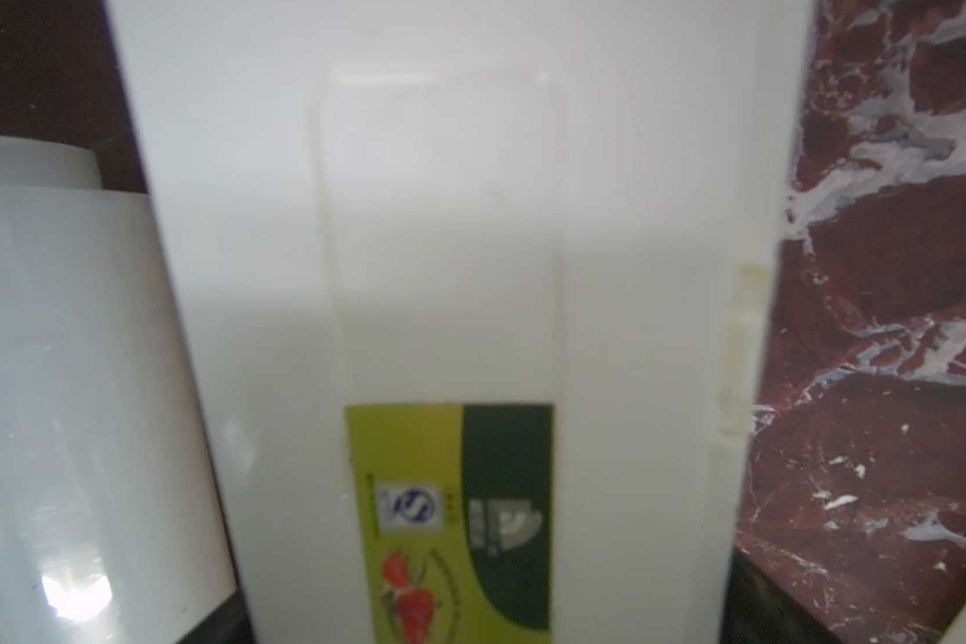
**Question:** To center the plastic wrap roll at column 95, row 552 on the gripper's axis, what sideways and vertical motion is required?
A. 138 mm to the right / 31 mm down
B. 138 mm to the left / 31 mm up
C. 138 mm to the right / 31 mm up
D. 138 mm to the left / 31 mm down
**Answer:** D. 138 mm to the left / 31 mm down

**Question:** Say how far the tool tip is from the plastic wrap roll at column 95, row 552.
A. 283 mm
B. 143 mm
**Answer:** B. 143 mm

